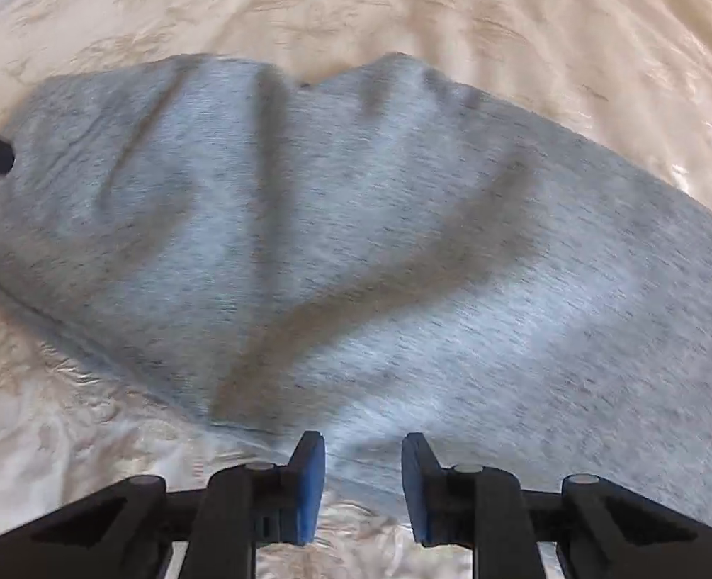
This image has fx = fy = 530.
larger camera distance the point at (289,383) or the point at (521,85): The point at (521,85).
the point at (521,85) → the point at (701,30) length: 24.4 centimetres.
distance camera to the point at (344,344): 22.3 centimetres.
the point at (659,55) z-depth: 33.4 centimetres.
